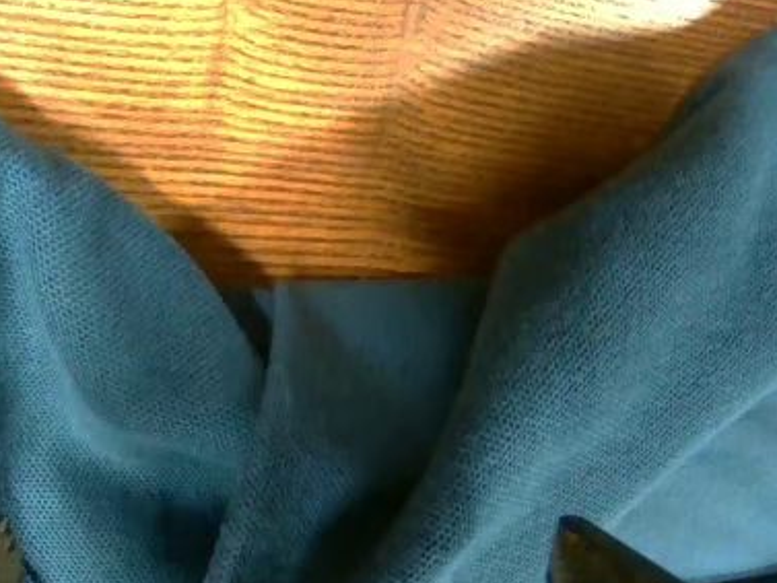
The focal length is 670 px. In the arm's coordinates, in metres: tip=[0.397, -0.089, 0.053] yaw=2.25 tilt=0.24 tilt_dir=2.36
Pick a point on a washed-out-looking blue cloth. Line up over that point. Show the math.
Washed-out-looking blue cloth: pixel (281, 466)
Spot straight below the gripper: (236, 404)
Error right in the picture ≈ 0.008 m
Error up in the picture ≈ -0.011 m
Picture right, in the arm's axes = (cos(yaw), sin(yaw)) = (cos(2.25), sin(2.25)) = (-0.628, 0.778)
Picture up, in the arm's axes = (-sin(yaw), cos(yaw)) = (-0.778, -0.628)
Move = error right * picture right + error up * picture up = 0.008 * (-0.628, 0.778) + (-0.011) * (-0.778, -0.628) = (0.004, 0.013) m
Goal = tip + move = (0.397, -0.089) + (0.004, 0.013) = (0.401, -0.076) m
Length of the move = sqrt(0.004^2 + 0.013^2) = 0.014 m
Lined up to begin with (within 0.02 m)? 0.014 < 0.02, so yes
